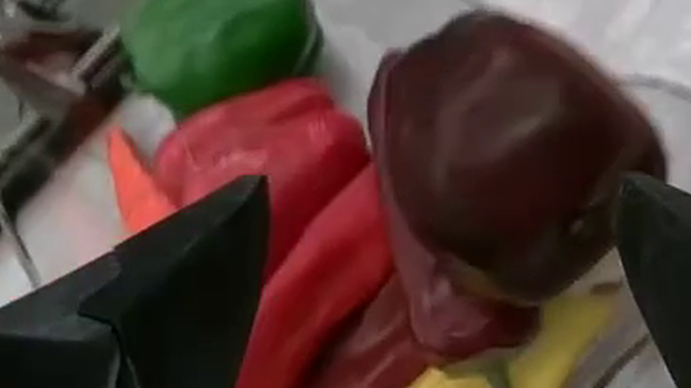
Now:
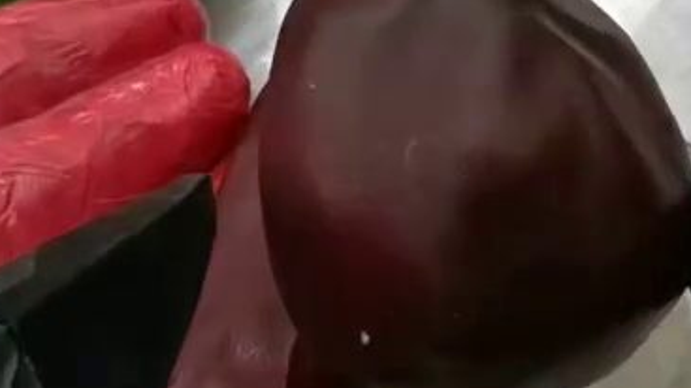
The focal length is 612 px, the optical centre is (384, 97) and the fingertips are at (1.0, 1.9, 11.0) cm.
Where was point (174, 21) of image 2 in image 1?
[311, 101]
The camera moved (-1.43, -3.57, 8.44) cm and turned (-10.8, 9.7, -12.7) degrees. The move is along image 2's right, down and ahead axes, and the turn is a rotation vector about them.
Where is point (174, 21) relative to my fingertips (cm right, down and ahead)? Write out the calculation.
Match in image 1: (311, 101)
Lens distortion: small
Corrected for the turn = (311, 101) rotated by (10.8, -9.7, 12.7) degrees = (215, -46)
Shift in y = -46 - 21 = -67 px
Pixels from centre = -46 - 97 = -143 px
Depth = (focal length · move down - pixels from centre · move ahead) / shift = (612 · (-3.57) - (-143) · 8.44) / (-67) = (-2184.84 - (-1206.92)) / (-67) = -977.92 / (-67) = 14.6 cm
Right of the camera = (x - centre x) · depth / focal length = (174 - 384) · 14.6 / 612 = -5.0 cm
Down from the camera = (y - centre y) · depth / focal length = (21 - 97) · 14.6 / 612 = -1.8 cm
Offset = (right, down, depth) - fingertips = (-5.0, -1.8, 14.6) - (1.0, 1.9, 11.0) = (-6.0, -3.7, 3.6) cm
Is that point where the fingertips would close? no
